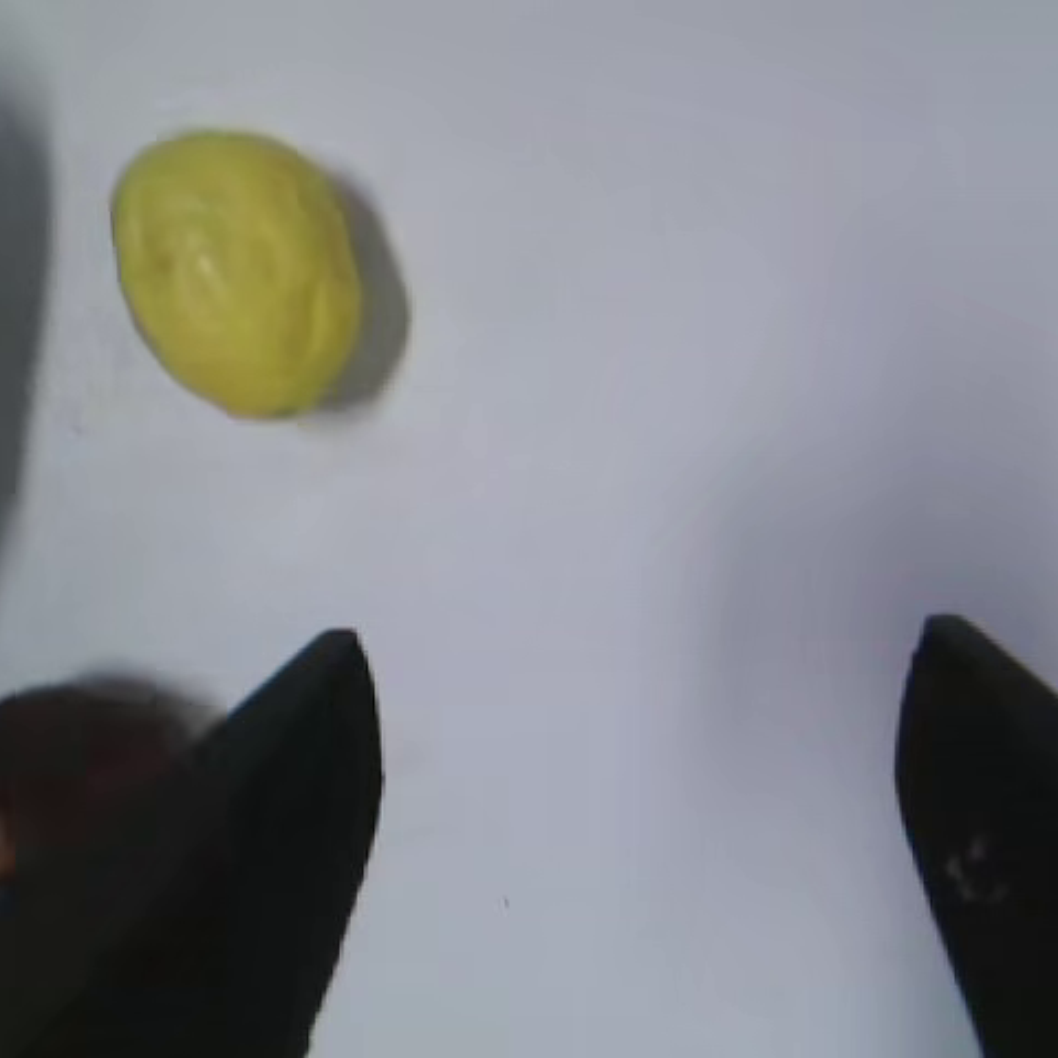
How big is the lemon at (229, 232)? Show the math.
True size ≈ 7.8 cm
Edges: (207, 130), (269, 417)
Apparent size = √((269 − 207)² + (417 − 130)²) = 294 px
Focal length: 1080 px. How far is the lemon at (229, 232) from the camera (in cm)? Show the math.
Distance from the camera = focal length × true size / apparent size = 1080 × 7.8 / 294 = 28.7 cm
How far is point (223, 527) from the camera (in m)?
0.35
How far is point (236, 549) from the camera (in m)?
0.35
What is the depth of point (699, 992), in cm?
37.3
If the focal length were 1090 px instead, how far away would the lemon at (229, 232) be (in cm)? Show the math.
Distance from the camera = focal length × true size / apparent size = 1090 × 7.8 / 294 = 28.9 cm
